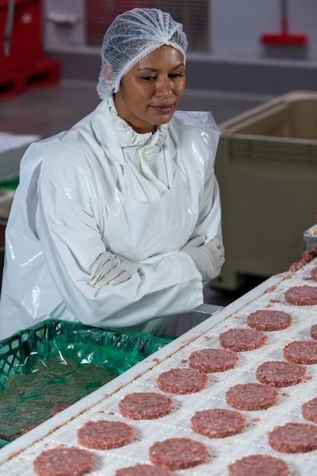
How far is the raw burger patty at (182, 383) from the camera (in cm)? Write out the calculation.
Edge pixels: (156, 381), (207, 381)
True span ≈ 11.0 cm
Span in the image = 207 − 156 = 51 px
Focal length ≈ 1220 px
Depth = focal length × true span ÷ span in the image = 1220 × 11.0 ÷ 51 = 263.1 cm
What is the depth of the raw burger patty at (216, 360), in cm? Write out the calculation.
Edge pixels: (188, 361), (238, 359)
True span ≈ 11.2 cm
Span in the image = √((238 − 188)² + (361 − 359)²) = 50 px
Depth = focal length × true span ÷ span in the image = 1220 × 11.2 ÷ 50 = 273.3 cm
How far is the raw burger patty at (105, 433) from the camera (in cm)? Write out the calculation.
Edge pixels: (77, 434), (134, 434)
True span ≈ 11.2 cm
Span in the image = 134 − 77 = 57 px
Depth = focal length × true span ÷ span in the image = 1220 × 11.2 ÷ 57 = 239.7 cm
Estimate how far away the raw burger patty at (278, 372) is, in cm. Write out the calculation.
Edge pixels: (256, 374), (306, 374)
True span ≈ 10.9 cm
Span in the image = 306 − 256 = 50 px
Depth = focal length × true span ÷ span in the image = 1220 × 10.9 ÷ 50 = 266.0 cm
